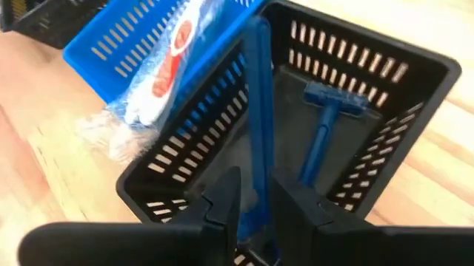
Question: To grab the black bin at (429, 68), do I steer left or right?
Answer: For the black bin at (429, 68), it's right.

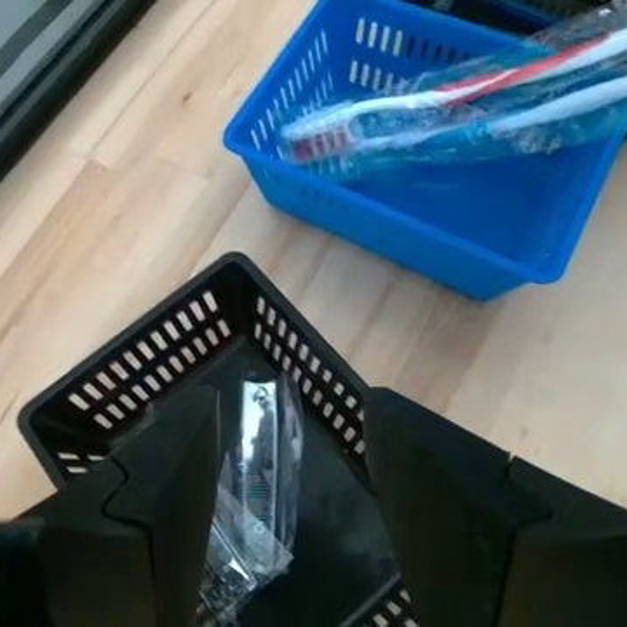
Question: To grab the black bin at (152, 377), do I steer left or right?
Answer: For the black bin at (152, 377), it's left.

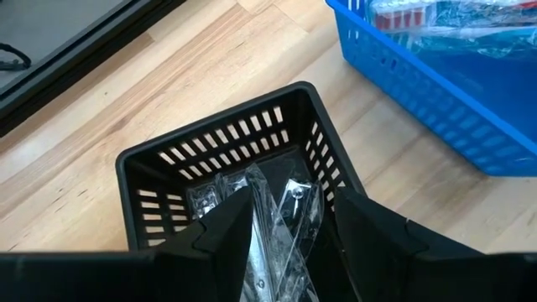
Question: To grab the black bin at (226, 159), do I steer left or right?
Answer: For the black bin at (226, 159), it's left.

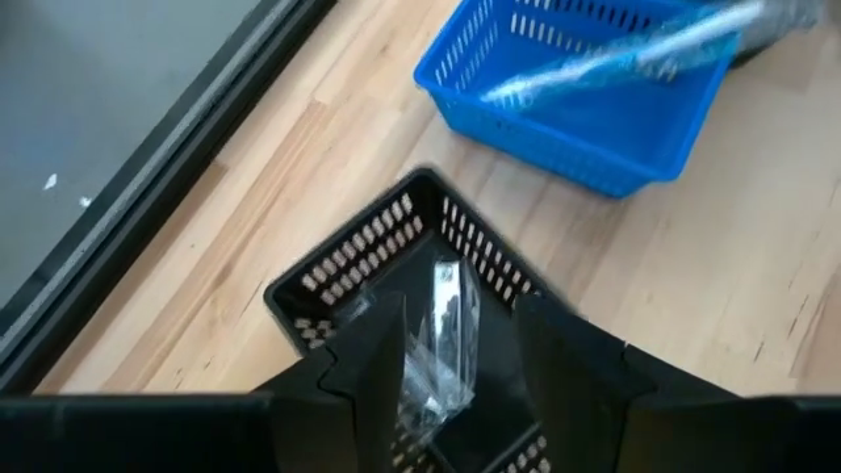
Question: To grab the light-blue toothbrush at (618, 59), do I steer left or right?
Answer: For the light-blue toothbrush at (618, 59), it's right.

